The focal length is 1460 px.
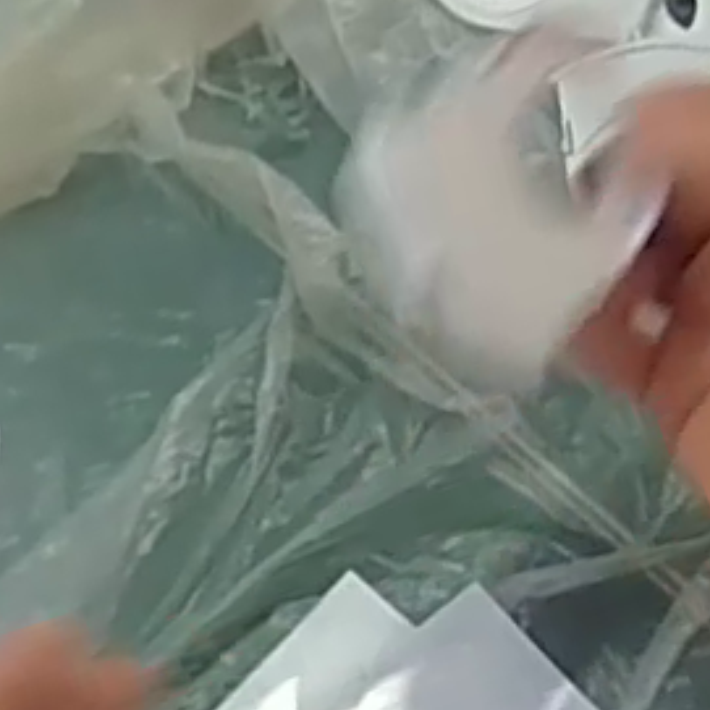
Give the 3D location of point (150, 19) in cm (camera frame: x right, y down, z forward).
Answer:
(-7.0, -11.3, 50.4)

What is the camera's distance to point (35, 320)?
1.582 ft

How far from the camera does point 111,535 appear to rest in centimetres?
42.0

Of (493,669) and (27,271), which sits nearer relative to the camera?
(493,669)

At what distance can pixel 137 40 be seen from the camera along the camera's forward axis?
503 millimetres

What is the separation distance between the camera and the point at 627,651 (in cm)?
39.9

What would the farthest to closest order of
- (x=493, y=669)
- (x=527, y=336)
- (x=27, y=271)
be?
1. (x=27, y=271)
2. (x=493, y=669)
3. (x=527, y=336)

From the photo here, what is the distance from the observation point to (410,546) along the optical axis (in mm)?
421

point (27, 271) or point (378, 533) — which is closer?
point (378, 533)

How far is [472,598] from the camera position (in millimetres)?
405

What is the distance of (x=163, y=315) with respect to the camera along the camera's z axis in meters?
0.479

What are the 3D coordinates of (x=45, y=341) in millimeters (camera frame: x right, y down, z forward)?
(-101, -4, 477)

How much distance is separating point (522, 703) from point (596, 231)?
0.450 feet

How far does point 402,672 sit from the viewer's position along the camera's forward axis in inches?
15.48

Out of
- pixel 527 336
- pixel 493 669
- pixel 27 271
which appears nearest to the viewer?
pixel 527 336

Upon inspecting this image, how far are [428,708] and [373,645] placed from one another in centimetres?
2.3

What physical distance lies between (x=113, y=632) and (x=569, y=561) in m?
0.131

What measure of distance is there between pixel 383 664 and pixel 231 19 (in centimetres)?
24.0

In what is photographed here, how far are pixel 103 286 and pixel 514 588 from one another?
175 millimetres

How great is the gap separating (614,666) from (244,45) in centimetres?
25.3

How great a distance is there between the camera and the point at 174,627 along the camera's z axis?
15.90 inches

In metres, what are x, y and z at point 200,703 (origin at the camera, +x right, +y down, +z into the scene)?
(-0.043, 0.096, 0.396)
